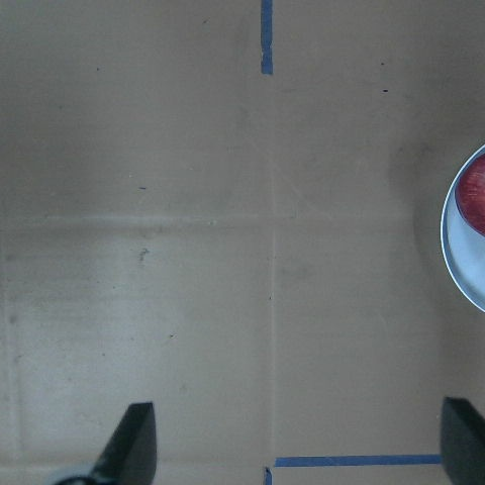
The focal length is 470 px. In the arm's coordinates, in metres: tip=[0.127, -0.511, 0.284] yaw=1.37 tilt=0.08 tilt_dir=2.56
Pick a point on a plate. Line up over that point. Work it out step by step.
Plate: at (473, 255)
Going straight down, the gripper lands at: (268, 295)
Offset right in the picture ≈ 0.190 m
Offset up in the picture ≈ 0.035 m
Picture right, in the arm's axes = (cos(yaw), sin(yaw)) = (cos(1.37), sin(1.37)) = (0.199, 0.980)
Picture up, in the arm's axes = (-sin(yaw), cos(yaw)) = (-0.980, 0.199)
Move = offset right * picture right + offset up * picture up = 0.190 * (0.199, 0.980) + 0.035 * (-0.980, 0.199) = (0.004, 0.193) m
Target = tip + move = (0.127, -0.511) + (0.004, 0.193) = (0.131, -0.318) m
Length of the move = sqrt(0.004^2 + 0.193^2) = 0.193 m
Already lined up (within 0.02 m)? 0.193 >= 0.02, so no
